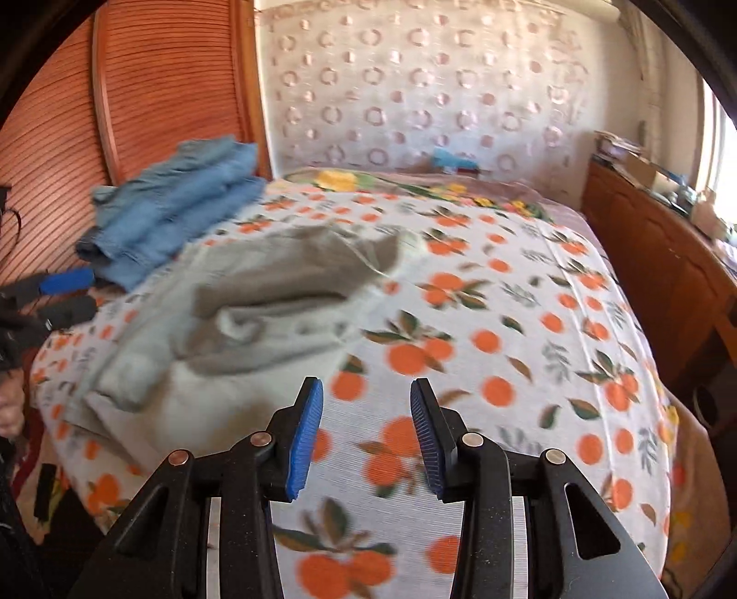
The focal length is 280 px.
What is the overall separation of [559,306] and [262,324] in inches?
9.39

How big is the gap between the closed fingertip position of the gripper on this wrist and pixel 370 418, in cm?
2.7

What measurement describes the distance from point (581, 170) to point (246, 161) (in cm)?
216.1

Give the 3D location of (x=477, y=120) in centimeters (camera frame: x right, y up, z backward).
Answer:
(75.7, 131.6, -148.6)

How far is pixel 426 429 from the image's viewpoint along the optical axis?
91 mm

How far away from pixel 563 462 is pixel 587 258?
0.30 meters

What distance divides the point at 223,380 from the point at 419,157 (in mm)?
2063

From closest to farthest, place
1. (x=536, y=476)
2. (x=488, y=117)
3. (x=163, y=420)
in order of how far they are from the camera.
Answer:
(x=536, y=476) → (x=163, y=420) → (x=488, y=117)

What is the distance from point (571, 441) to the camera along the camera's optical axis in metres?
0.12

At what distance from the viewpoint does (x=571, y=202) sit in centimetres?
156.6

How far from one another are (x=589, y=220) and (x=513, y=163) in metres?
0.67

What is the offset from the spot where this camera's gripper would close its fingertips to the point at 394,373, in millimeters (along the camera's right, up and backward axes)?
(16, 1, -39)

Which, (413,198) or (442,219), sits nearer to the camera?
(442,219)

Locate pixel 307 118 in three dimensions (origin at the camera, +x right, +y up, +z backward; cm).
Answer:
(-43.9, 149.1, -175.6)

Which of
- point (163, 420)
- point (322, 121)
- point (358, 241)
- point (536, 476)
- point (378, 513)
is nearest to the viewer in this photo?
point (536, 476)

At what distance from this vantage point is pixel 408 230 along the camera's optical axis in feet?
0.96

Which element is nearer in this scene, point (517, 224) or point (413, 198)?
point (517, 224)

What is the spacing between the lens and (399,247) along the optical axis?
0.866ft

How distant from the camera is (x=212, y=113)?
0.82 metres

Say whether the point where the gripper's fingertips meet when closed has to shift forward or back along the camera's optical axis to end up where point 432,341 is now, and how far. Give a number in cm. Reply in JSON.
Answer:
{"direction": "forward", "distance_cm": 5.5}

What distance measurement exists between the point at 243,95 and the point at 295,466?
1.46 metres

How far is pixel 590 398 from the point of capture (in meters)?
0.14

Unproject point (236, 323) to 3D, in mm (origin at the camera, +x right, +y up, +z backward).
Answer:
(-95, -6, -195)

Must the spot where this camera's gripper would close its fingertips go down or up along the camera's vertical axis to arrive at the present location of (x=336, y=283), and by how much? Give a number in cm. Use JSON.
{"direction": "up", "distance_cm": 6.1}

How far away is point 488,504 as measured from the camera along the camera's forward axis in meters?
0.05

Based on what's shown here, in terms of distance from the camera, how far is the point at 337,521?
0.11 meters

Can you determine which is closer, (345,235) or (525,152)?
(345,235)
